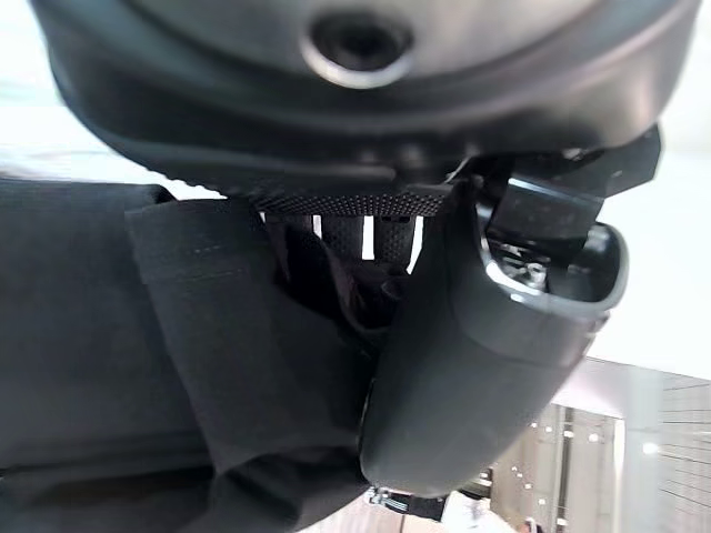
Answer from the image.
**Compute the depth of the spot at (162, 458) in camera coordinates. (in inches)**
4 inches from the camera.

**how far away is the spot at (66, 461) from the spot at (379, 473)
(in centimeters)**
Around 10 centimeters.

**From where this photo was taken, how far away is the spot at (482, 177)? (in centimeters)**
Approximately 7 centimeters.

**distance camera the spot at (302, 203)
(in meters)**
I'd estimate 0.09 meters.

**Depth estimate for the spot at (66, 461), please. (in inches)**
Maybe 4 inches.

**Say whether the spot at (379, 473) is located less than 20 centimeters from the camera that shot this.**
yes

